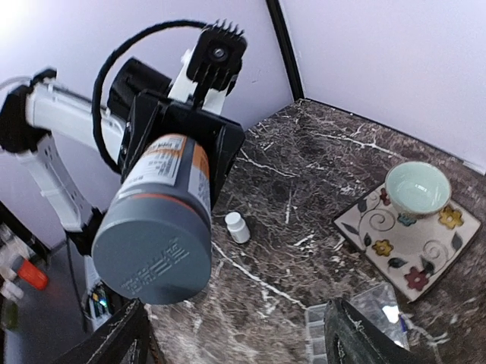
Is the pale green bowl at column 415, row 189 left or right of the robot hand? Hmm, right.
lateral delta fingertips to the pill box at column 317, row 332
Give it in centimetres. Just about 11.6 cm right.
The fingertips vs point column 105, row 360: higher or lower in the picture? The fingertips are higher in the picture.
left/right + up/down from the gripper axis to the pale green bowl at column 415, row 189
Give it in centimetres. Move the gripper 31.7 cm right and 8.9 cm down.
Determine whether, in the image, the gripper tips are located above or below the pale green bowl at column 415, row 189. In the image, the gripper tips are below the pale green bowl at column 415, row 189.
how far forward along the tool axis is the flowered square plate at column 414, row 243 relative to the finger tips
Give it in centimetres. 21.2 cm or so.
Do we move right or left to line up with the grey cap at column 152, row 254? Going by the photo, left.
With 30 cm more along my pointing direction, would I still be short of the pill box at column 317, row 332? nope
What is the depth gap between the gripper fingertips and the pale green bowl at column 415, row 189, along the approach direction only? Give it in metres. I'd say 0.282 m.
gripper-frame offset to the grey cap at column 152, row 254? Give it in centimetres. In the end effector's own frame, reaching the grey cap at column 152, row 254 takes a move of 3.3 cm left, 2.2 cm up and 1.1 cm forward.
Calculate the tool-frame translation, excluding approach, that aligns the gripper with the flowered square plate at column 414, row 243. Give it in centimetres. It's 29.1 cm right and 15.4 cm down.
